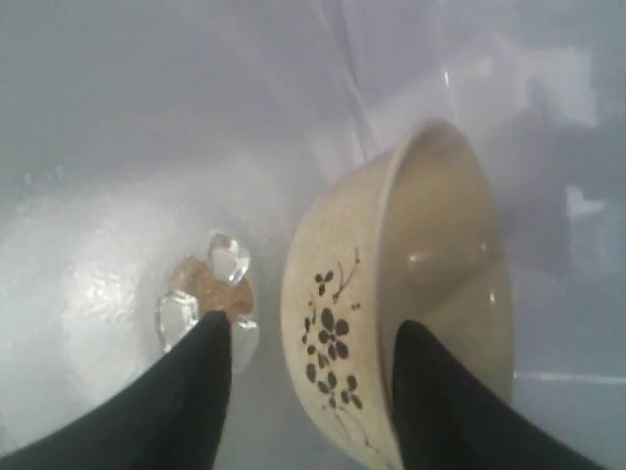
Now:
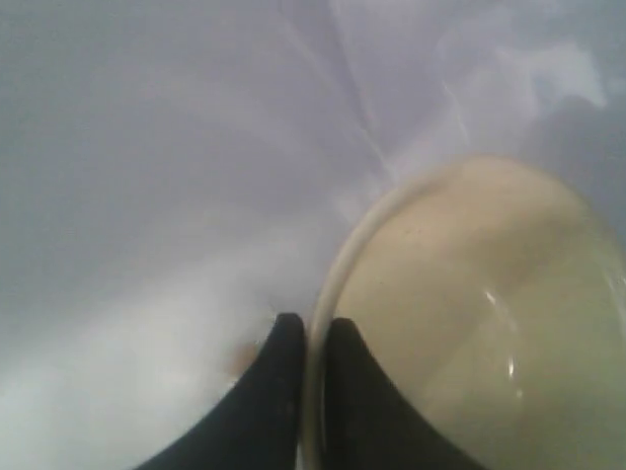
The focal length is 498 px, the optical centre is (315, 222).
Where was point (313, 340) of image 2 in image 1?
on the gripper
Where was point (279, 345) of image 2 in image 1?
on the gripper
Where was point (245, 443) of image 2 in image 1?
on the gripper
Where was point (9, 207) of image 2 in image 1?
out of view
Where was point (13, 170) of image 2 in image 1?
out of view
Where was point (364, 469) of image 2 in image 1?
on the gripper
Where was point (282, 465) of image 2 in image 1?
on the gripper
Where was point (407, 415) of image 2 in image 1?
on the gripper
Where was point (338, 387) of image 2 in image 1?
on the gripper
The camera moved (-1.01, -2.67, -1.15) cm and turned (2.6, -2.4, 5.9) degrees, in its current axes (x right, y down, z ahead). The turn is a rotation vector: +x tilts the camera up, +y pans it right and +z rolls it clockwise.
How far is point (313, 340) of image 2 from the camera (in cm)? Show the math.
Match in image 1: it moves with the camera, so can't triangulate
Depth by eye: about 10.8 cm
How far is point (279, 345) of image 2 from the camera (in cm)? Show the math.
Match in image 1: it moves with the camera, so can't triangulate
Depth by eye: about 9.9 cm
